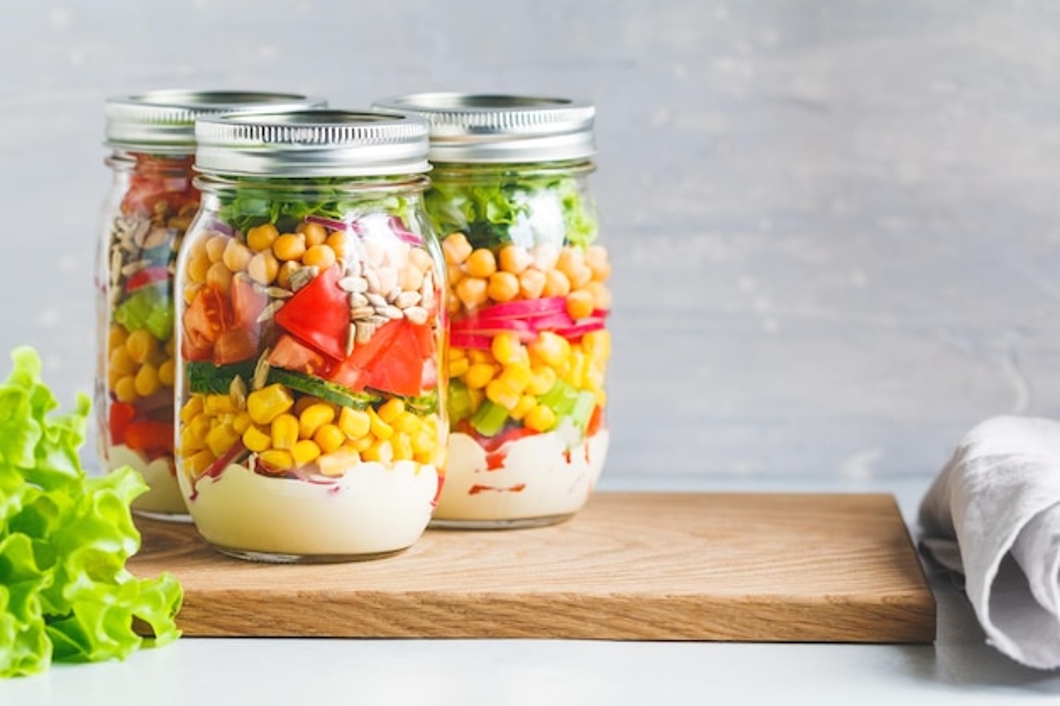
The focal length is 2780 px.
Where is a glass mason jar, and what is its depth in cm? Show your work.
Location: (312, 337)
Opposite edges: (309, 561), (315, 110)
Apparent span = √((315 − 309)² + (561 − 110)²) = 451 px
True span ≈ 13.7 cm
Distance = focal length × true span / apparent span = 2780 × 13.7 / 451 = 84.4 cm
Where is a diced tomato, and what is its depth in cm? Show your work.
Location: (319, 314)
Opposite edges: (317, 275), (322, 353)
Apparent span = √((322 − 317)² + (353 − 275)²) = 78 px
True span ≈ 2.3 cm
Distance = focal length × true span / apparent span = 2780 × 2.3 / 78 = 82.0 cm
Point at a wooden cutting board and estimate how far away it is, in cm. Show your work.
Location: (583, 574)
Opposite edges: (143, 574), (915, 568)
Apparent span = √((915 − 143)² + (574 − 568)²) = 772 px
True span ≈ 23.6 cm
Distance = focal length × true span / apparent span = 2780 × 23.6 / 772 = 85.0 cm
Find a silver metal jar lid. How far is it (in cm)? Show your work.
Location: (312, 144)
Opposite edges: (198, 144), (427, 144)
Apparent span = 427 − 198 = 229 px
True span ≈ 6.9 cm
Distance = focal length × true span / apparent span = 2780 × 6.9 / 229 = 83.8 cm
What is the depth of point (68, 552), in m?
0.810
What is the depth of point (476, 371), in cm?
89.2
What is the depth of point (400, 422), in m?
0.853
